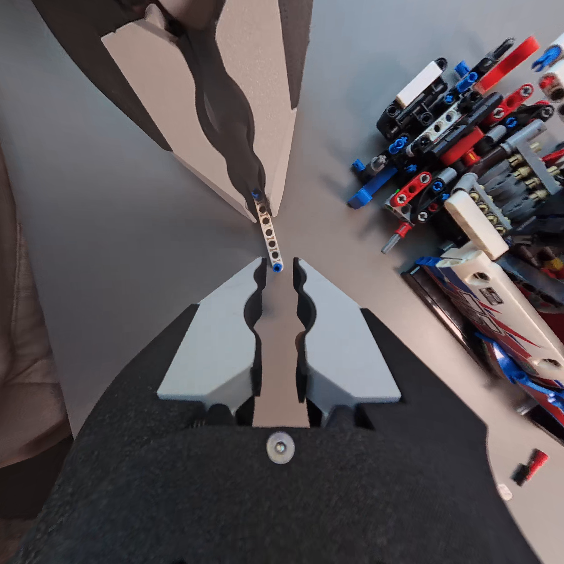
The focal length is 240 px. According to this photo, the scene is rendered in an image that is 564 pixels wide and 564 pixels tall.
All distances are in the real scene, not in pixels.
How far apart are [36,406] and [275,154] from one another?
28.0 cm

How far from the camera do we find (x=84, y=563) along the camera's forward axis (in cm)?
3.6

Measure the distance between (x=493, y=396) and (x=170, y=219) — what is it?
0.906ft

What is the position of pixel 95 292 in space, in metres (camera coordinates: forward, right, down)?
(0.180, -0.142, 0.008)

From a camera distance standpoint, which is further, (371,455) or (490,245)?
(490,245)

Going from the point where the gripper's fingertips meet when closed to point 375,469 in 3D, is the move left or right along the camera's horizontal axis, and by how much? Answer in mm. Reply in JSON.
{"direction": "right", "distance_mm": 18}

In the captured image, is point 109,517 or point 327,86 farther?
point 327,86

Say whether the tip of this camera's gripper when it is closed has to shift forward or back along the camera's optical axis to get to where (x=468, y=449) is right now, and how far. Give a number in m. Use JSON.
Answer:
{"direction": "back", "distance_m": 0.100}

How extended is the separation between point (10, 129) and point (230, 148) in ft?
0.50

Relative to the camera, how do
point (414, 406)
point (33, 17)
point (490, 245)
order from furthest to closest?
point (33, 17) → point (490, 245) → point (414, 406)

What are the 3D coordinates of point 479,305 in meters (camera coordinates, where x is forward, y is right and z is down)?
(0.135, 0.113, 0.013)

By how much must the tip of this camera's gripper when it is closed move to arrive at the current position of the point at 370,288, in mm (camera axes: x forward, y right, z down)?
(19, 64, 19)

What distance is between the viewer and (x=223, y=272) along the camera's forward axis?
0.572 ft

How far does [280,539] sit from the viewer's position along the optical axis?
3.9cm

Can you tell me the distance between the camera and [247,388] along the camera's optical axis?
0.07 m

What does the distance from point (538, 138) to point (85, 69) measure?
0.25 metres

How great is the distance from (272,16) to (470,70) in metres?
0.12

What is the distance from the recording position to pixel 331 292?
0.10 metres

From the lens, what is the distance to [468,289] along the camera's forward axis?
0.13 metres

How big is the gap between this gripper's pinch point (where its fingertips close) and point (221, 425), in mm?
109

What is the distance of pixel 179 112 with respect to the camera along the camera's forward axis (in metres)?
0.10

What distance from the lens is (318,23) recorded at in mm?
147

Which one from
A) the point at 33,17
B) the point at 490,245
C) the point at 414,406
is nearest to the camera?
the point at 414,406

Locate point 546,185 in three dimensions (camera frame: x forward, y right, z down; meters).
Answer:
(0.124, 0.139, -0.051)

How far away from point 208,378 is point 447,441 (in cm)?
6.1

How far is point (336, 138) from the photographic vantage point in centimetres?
15.7

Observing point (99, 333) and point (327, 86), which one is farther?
point (99, 333)
